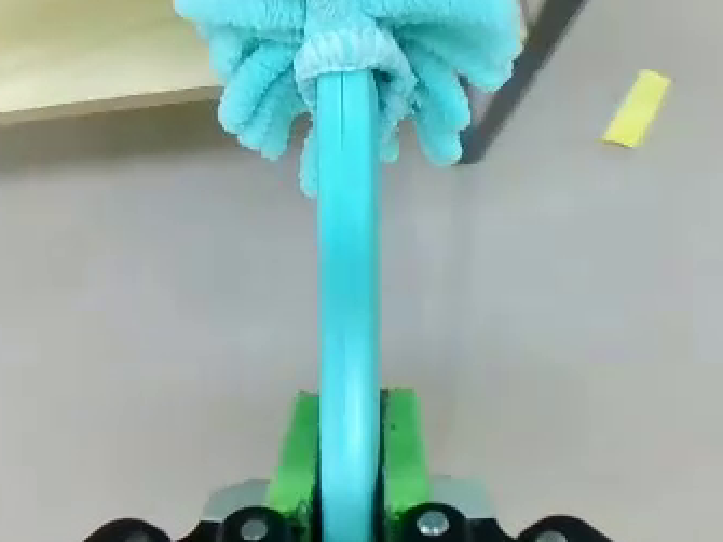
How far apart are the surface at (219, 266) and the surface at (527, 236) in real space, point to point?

15.9 cm

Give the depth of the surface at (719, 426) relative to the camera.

39.0 cm

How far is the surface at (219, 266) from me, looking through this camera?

39.3 cm

